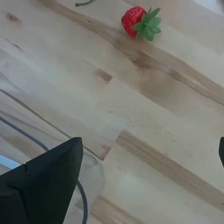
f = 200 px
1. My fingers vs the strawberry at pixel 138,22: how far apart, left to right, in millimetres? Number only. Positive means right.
-10
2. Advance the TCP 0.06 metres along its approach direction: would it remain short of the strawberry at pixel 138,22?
yes
